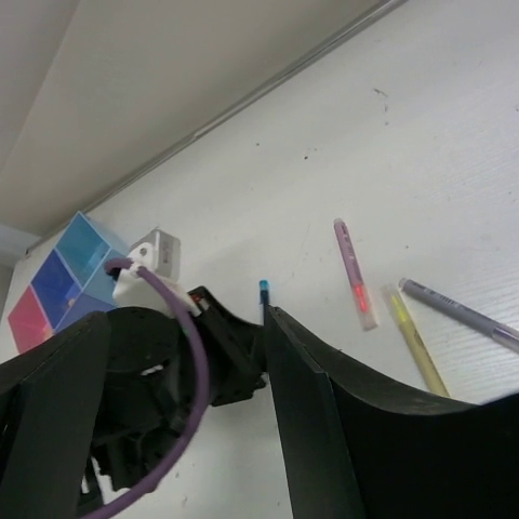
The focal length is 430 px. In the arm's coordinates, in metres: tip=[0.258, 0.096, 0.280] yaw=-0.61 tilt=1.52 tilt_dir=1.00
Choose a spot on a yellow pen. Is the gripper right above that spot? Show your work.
Yellow pen: pixel (391, 296)
Spot straight below the gripper: (428, 445)
Gap right in the picture ≈ 0.008 m (measured parallel to the ground, though from here the point appears left of the landing spot)
Gap up in the picture ≈ 0.121 m
Picture right, in the arm's axes = (cos(yaw), sin(yaw)) = (cos(-0.61), sin(-0.61)) = (0.820, -0.573)
Picture up, in the arm's axes = (-sin(yaw), cos(yaw)) = (0.573, 0.820)
Move = gap right × picture right + gap up × picture up = 0.008 × (0.820, -0.573) + 0.121 × (0.573, 0.820) = (0.076, 0.095) m
New position = tip + move = (0.258, 0.096) + (0.076, 0.095) = (0.334, 0.191) m
Length of the move = √(0.076² + 0.095²) = 0.122 m
Lined up (within 0.02 m)? 0.122 ≥ 0.02, so no
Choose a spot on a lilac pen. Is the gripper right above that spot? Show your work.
Lilac pen: pixel (363, 305)
Spot straight below the gripper: (428, 445)
Gap right in the picture ≈ -0.015 m
Gap up in the picture ≈ 0.120 m
Picture right, in the arm's axes = (cos(yaw), sin(yaw)) = (cos(-0.61), sin(-0.61)) = (0.820, -0.573)
Picture up, in the arm's axes = (-sin(yaw), cos(yaw)) = (0.573, 0.820)
Move = gap right × picture right + gap up × picture up = -0.015 × (0.820, -0.573) + 0.120 × (0.573, 0.820) = (0.056, 0.107) m
New position = tip + move = (0.258, 0.096) + (0.056, 0.107) = (0.314, 0.203) m
Length of the move = √(0.056² + 0.107²) = 0.121 m
Lined up (within 0.02 m)? 0.121 ≥ 0.02, so no
